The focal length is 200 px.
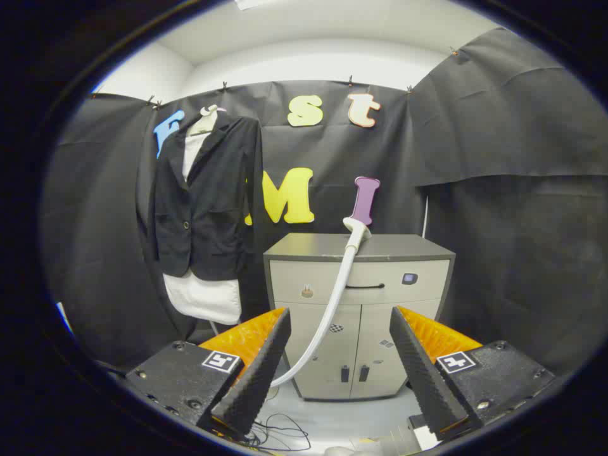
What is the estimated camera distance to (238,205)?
0.611 meters

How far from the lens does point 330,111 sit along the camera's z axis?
37.35 inches

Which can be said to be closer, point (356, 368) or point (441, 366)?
point (441, 366)

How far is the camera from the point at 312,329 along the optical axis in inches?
21.57

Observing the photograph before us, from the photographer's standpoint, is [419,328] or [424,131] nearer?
[419,328]

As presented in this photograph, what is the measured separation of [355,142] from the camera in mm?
953

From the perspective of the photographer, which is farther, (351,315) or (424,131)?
(424,131)

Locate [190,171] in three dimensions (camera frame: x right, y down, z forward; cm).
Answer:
(-39.3, -21.3, 58.5)

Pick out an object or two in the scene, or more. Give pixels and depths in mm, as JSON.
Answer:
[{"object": "grey cabinet", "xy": [360, 313], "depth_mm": 527}, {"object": "white garment", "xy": [204, 297], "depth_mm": 588}]

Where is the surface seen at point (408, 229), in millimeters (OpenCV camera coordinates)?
(522, 8, 936)

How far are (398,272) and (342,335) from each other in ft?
0.980

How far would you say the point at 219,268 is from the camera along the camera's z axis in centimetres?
58.4

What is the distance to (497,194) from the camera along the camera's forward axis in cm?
40.6

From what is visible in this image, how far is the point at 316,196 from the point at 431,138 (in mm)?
650

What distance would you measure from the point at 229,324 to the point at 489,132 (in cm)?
112.0

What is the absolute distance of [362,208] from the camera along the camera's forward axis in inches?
39.46

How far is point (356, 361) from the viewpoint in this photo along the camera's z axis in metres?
0.563

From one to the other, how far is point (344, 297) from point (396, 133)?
961mm
